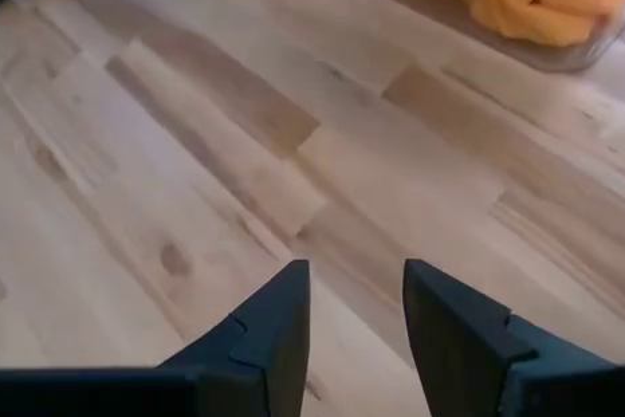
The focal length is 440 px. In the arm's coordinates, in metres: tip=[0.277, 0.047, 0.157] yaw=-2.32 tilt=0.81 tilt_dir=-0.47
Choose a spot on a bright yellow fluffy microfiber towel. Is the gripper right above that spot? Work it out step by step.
Bright yellow fluffy microfiber towel: pixel (538, 0)
Where the gripper would land: (420, 345)
Error right in the picture ~ 0.099 m
Error up in the picture ~ 0.208 m
Picture right, in the arm's axes = (cos(yaw), sin(yaw)) = (cos(-2.32), sin(-2.32)) = (-0.681, -0.732)
Picture up, in the arm's axes = (-sin(yaw), cos(yaw)) = (0.732, -0.681)
Move = error right * picture right + error up * picture up = 0.099 * (-0.681, -0.732) + 0.208 * (0.732, -0.681) = (0.085, -0.214) m
Target = tip + move = (0.277, 0.047) + (0.085, -0.214) = (0.362, -0.167) m
Distance to move = sqrt(0.085**2 + (-0.214)**2) = 0.230 m
Lined up (within 0.02 m)? 0.230 >= 0.02, so no
